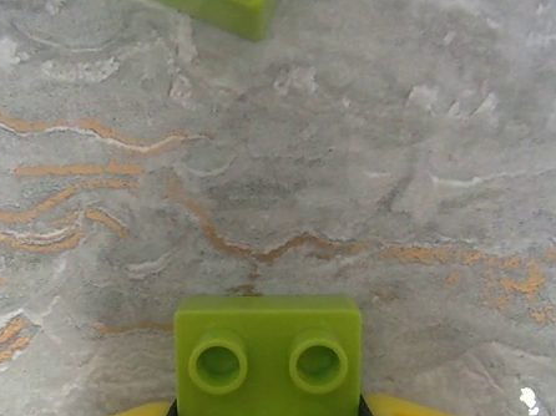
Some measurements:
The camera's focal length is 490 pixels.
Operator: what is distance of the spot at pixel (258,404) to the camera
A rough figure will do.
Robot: 3 inches
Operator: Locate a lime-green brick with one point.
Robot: (266,375)
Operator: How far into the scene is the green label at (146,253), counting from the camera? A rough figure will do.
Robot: not found
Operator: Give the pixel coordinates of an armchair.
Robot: armchair not visible
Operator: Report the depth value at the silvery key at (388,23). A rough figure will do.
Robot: no silvery key in view
